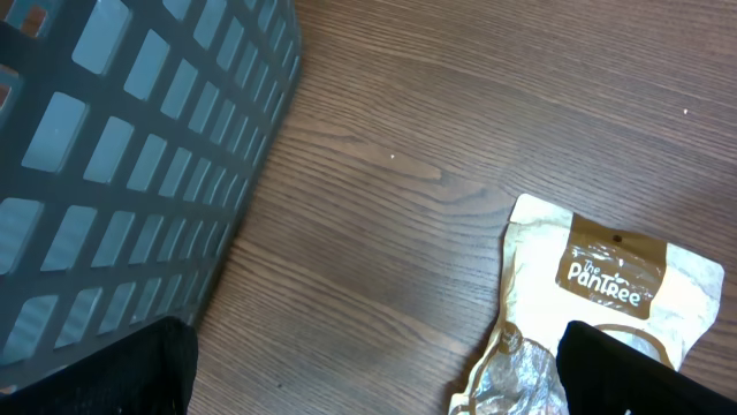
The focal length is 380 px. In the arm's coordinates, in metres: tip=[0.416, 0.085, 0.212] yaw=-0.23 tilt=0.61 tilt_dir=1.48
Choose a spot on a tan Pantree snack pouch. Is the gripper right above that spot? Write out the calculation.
Tan Pantree snack pouch: pixel (594, 274)
Spot straight below the gripper: (392, 287)
Offset right in the image ≈ 0.150 m
Offset up in the image ≈ 0.013 m
Image right, in the arm's axes = (cos(yaw), sin(yaw)) = (cos(-0.23), sin(-0.23)) = (0.974, -0.228)
Image up, in the arm's axes = (-sin(yaw), cos(yaw)) = (0.228, 0.974)
Move = offset right × image right + offset up × image up = 0.150 × (0.974, -0.228) + 0.013 × (0.228, 0.974) = (0.149, -0.022) m
Goal = tip + move = (0.416, 0.085) + (0.149, -0.022) = (0.565, 0.063) m
Distance to move = √(0.149² + (-0.022)²) = 0.151 m
Lined up (within 0.02 m)? 0.151 ≥ 0.02, so no
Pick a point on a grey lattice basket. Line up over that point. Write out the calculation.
Grey lattice basket: pixel (150, 82)
Spot straight below the gripper: (392, 287)
Offset right in the image ≈ -0.093 m
Offset up in the image ≈ 0.092 m
Image right, in the arm's axes = (cos(yaw), sin(yaw)) = (cos(-0.23), sin(-0.23)) = (0.974, -0.228)
Image up, in the arm's axes = (-sin(yaw), cos(yaw)) = (0.228, 0.974)
Move = offset right × image right + offset up × image up = -0.093 × (0.974, -0.228) + 0.092 × (0.228, 0.974) = (-0.070, 0.111) m
Goal = tip + move = (0.416, 0.085) + (-0.070, 0.111) = (0.346, 0.196) m
Distance to move = √((-0.070)² + 0.111²) = 0.131 m
Lined up to begin with (within 0.02 m)? 0.131 ≥ 0.02, so no
